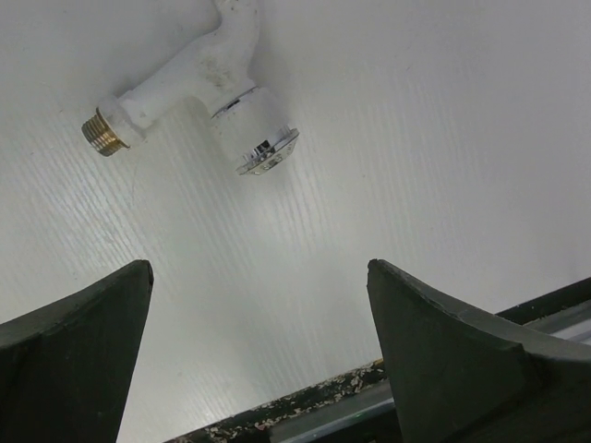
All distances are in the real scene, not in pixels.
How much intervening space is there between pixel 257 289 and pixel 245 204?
2.32 inches

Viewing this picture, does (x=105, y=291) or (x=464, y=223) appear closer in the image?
(x=105, y=291)

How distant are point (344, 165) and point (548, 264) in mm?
176

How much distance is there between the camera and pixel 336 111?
23.2 centimetres

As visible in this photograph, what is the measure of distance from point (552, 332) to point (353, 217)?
204 millimetres

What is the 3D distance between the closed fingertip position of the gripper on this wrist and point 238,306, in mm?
122

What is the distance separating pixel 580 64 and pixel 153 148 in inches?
10.20

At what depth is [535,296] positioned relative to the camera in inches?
12.28

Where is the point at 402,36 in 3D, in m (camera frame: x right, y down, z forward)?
(0.059, -0.103, 0.226)

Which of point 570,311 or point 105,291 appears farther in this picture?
point 570,311

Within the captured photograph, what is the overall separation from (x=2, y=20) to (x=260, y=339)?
0.768ft

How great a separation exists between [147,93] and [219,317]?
0.147m

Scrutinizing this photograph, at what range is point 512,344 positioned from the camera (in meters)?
0.075

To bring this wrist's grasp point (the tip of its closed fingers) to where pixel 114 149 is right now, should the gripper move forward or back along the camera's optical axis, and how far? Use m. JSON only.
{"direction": "forward", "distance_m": 0.045}

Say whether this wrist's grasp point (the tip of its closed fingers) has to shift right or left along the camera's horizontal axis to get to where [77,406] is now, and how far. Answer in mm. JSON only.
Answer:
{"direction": "left", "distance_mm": 36}

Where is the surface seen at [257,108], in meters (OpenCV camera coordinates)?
(-0.019, -0.054, 0.190)

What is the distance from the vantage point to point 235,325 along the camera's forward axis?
0.266 m

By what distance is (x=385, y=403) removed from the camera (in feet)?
1.050

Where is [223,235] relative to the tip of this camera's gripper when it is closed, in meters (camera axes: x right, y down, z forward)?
(-0.031, -0.008, 0.094)

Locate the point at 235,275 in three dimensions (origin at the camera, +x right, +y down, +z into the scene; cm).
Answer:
(-3.9, 3.5, 25.4)

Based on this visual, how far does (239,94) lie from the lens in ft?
0.624

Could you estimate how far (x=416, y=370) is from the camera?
106 millimetres

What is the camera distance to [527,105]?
0.257 m

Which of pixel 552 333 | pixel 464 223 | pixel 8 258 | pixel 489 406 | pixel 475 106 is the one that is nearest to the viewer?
pixel 489 406

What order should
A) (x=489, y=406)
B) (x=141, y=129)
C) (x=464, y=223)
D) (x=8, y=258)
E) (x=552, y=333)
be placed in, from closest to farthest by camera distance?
(x=489, y=406) → (x=141, y=129) → (x=8, y=258) → (x=464, y=223) → (x=552, y=333)

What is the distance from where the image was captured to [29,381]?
0.224 ft

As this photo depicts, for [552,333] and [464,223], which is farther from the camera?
[552,333]
